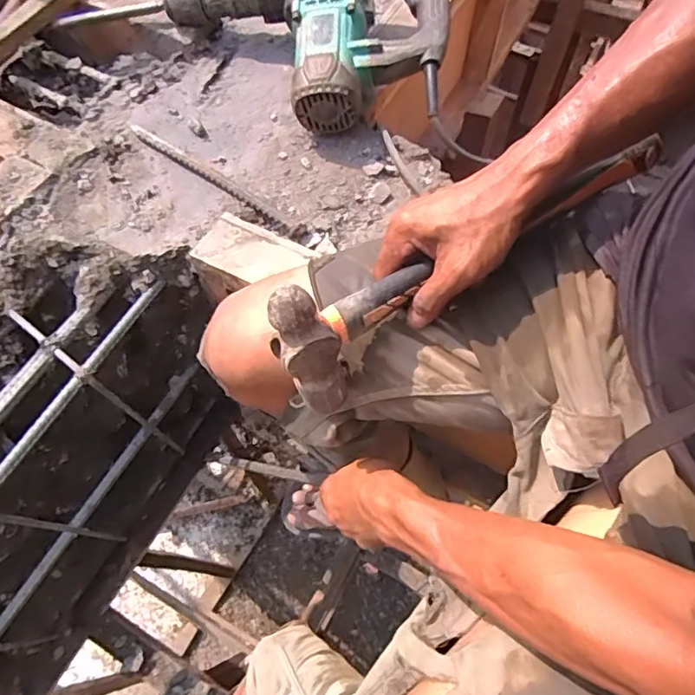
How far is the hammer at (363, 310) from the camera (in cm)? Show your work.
Edge pixels: (308, 405), (657, 133)
Real span across the view ≈ 34.6 cm
Apparent span = √((657 - 308)² + (405 - 133)²) = 442 px
Focal length ≈ 540 px
Depth = focal length × real span / apparent span = 540 × 34.6 / 442 = 42.3 cm
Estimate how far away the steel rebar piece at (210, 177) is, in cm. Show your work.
Edge pixels: (131, 125), (303, 235)
Real span across the view ≈ 24.2 cm
Apparent span = √((303 - 131)² + (235 - 125)²) = 204 px
Depth = focal length × real span / apparent span = 540 × 24.2 / 204 = 64.1 cm
